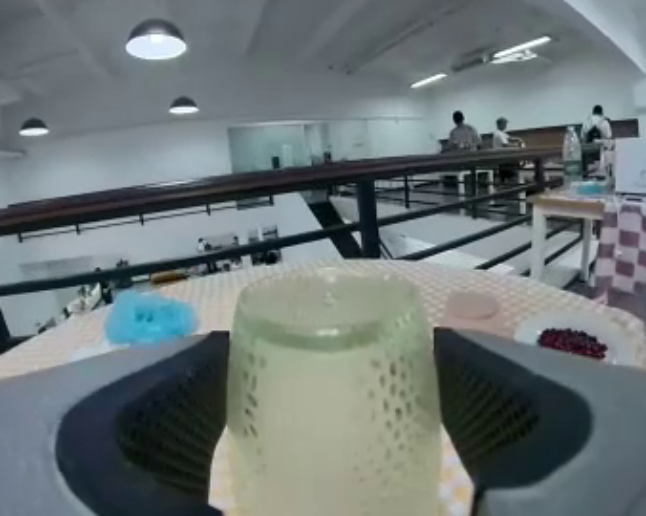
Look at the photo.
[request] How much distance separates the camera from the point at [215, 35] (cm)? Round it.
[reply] That's 398 cm.
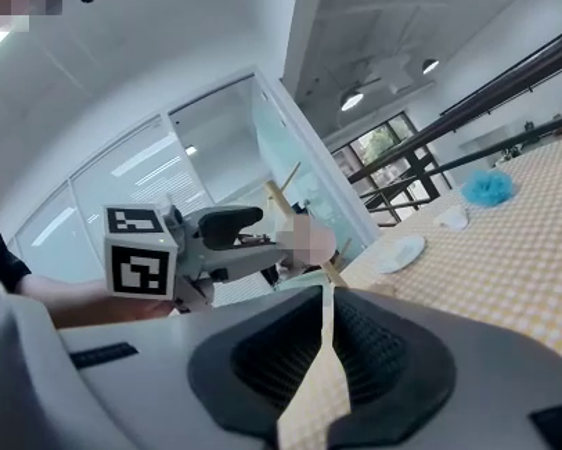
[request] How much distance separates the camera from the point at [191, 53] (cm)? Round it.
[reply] That's 167 cm.
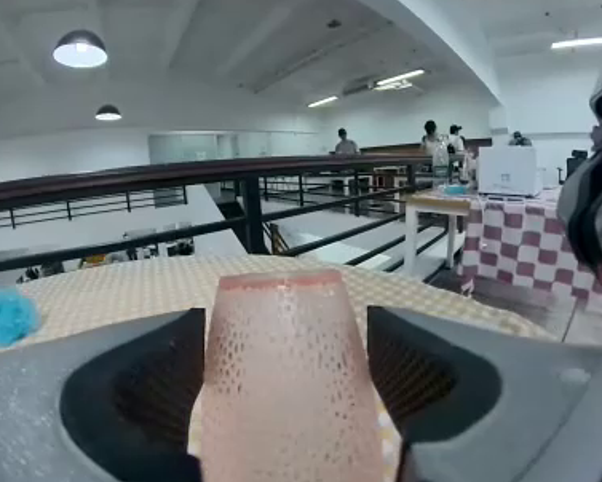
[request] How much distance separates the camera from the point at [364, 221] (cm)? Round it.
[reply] That's 375 cm.
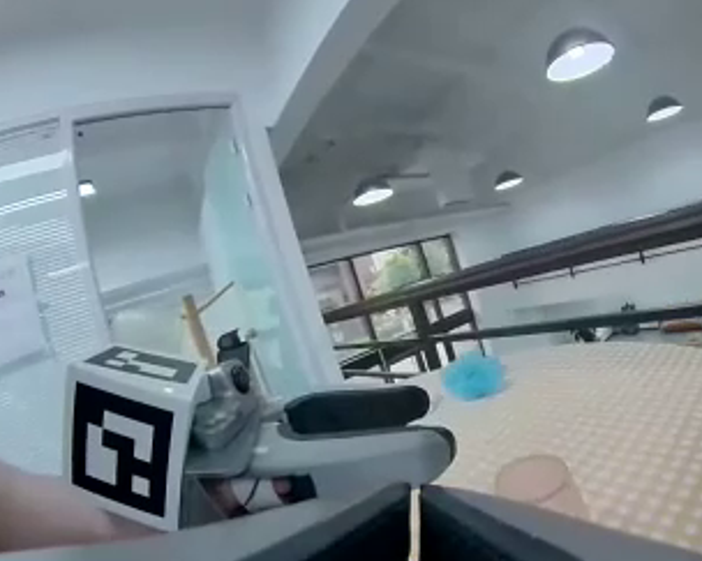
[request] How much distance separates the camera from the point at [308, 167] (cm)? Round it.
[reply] That's 521 cm.
